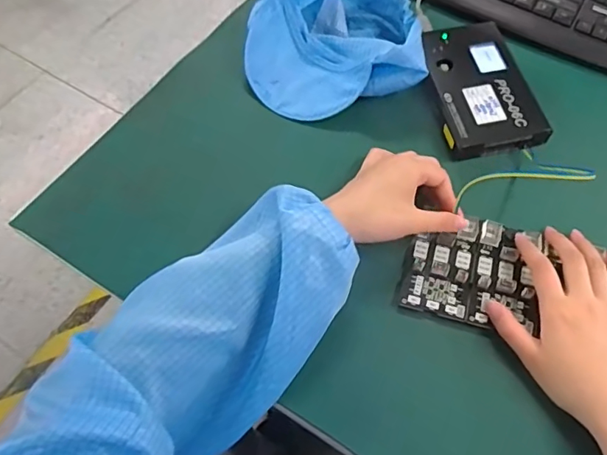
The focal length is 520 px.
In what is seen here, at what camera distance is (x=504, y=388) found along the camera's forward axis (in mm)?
400

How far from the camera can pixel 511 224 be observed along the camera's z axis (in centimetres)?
46.2

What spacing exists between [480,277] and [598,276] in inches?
3.69

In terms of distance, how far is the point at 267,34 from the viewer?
1.740 feet

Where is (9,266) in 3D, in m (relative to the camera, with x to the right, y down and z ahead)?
(-0.645, 0.082, 1.261)

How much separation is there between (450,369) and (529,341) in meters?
0.066

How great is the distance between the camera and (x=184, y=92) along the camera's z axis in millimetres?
555

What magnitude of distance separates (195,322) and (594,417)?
29.3 centimetres

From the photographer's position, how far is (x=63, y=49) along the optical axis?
1.524 m

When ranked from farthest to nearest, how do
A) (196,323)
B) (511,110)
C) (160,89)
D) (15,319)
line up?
(15,319), (160,89), (511,110), (196,323)

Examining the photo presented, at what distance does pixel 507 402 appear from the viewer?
39.6 centimetres

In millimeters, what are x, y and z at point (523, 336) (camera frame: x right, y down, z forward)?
(172, 85, 396)

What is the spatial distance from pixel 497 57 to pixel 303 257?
318 mm

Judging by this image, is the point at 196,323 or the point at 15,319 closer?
the point at 196,323

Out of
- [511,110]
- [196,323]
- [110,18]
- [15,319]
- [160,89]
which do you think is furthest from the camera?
[110,18]

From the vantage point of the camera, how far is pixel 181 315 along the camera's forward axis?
38.6 cm

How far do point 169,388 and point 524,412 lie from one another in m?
0.261

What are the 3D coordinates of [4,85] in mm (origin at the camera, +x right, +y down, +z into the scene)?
(-775, -376, 1456)

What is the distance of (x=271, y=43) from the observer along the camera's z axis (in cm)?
53.2

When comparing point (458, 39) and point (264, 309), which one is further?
point (458, 39)

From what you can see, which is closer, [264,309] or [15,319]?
[264,309]

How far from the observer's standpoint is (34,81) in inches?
57.34

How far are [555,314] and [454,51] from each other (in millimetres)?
292
